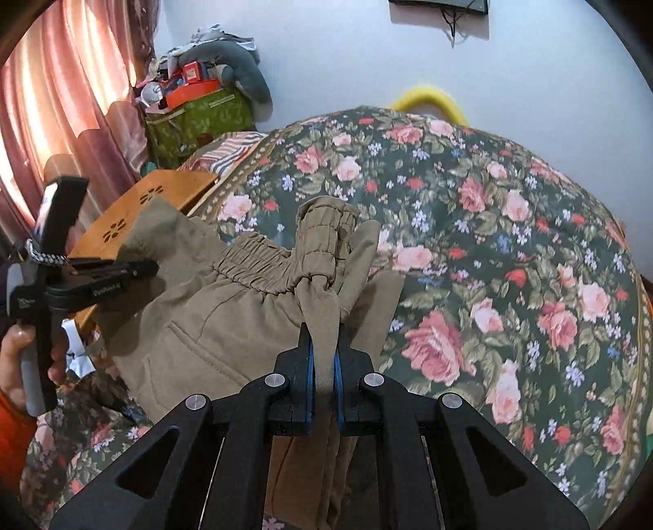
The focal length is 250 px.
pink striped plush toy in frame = no
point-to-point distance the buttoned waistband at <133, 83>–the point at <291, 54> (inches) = not visible
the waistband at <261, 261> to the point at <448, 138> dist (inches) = 14.6
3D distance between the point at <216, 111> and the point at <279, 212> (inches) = 44.2
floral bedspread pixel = <510, 245>
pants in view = yes
